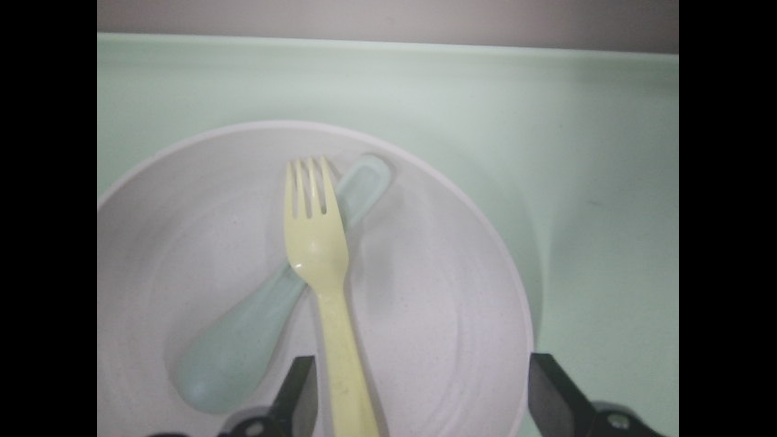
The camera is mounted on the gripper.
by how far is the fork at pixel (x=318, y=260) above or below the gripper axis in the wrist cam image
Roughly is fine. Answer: up 4 cm
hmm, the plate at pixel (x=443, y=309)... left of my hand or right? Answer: right
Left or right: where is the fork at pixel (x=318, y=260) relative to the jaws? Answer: left
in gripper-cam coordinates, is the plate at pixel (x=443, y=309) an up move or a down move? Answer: up
